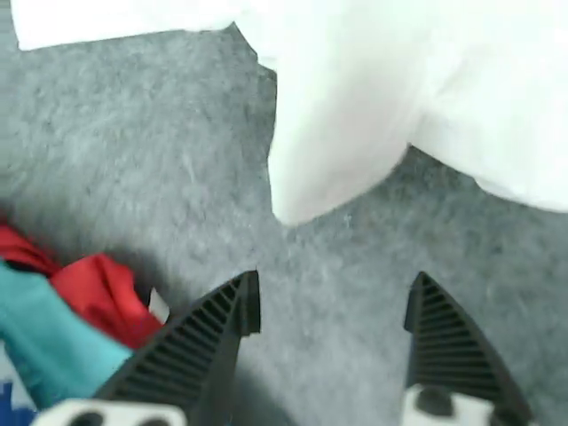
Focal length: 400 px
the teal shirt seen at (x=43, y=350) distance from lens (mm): 163
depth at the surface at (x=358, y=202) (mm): 183
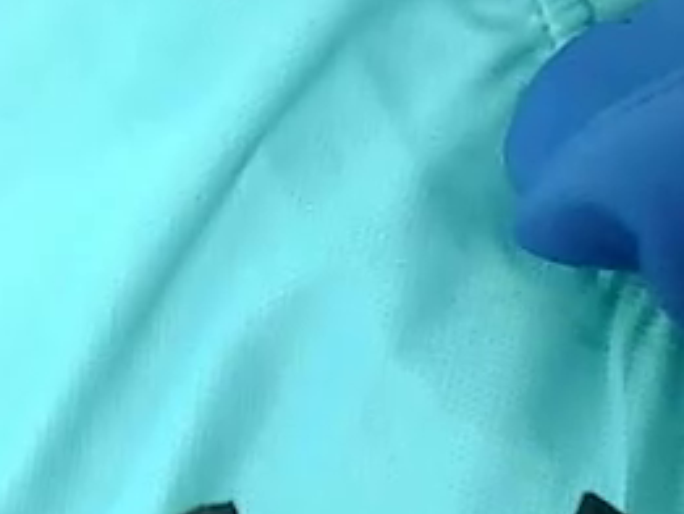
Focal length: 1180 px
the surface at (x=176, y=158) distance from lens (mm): 199
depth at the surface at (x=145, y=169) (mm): 202
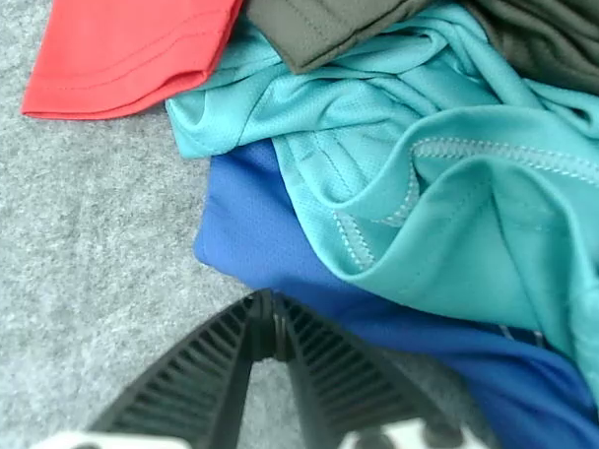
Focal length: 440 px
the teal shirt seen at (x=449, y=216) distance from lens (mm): 126
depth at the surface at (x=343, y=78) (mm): 157
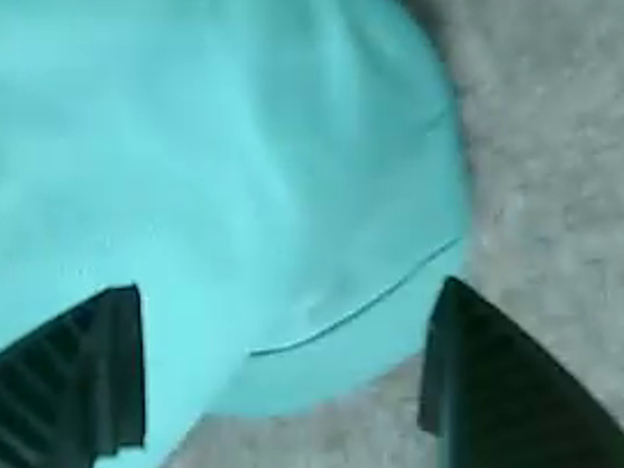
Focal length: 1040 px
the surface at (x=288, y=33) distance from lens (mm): 164
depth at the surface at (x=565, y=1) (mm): 198
